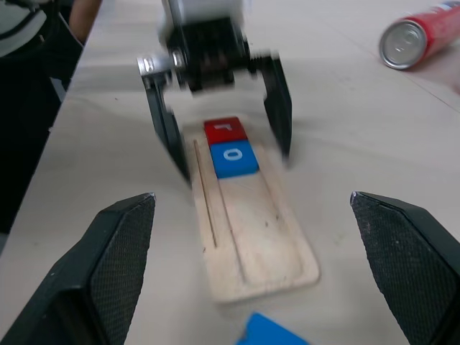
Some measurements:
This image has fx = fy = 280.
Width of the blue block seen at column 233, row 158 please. 0.030 m
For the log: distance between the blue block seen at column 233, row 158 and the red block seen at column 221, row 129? 0.037 m
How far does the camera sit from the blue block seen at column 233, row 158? 0.206 m
